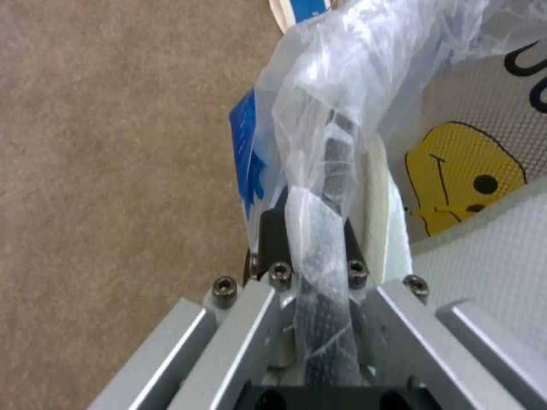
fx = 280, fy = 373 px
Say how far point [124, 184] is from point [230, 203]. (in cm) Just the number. 15.1
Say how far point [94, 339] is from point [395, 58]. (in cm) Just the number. 38.4
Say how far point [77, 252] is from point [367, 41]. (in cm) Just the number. 39.2
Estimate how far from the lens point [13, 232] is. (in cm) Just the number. 35.1
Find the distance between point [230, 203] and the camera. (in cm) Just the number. 41.3
